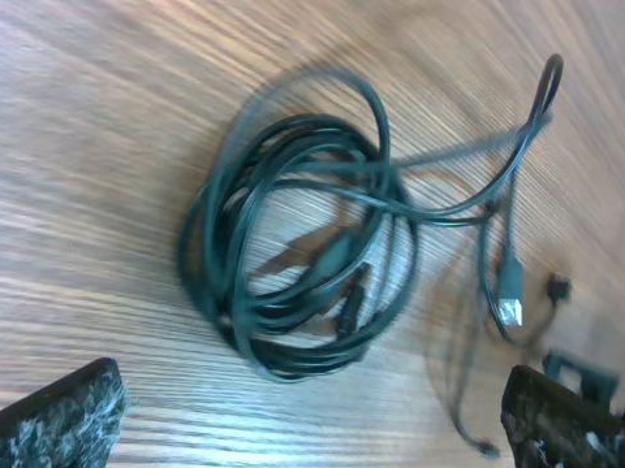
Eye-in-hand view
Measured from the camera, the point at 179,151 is 5.6 in away.
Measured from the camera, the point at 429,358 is 9.8 in away.
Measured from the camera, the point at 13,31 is 4.4 in away.
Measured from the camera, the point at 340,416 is 8.5 in away.
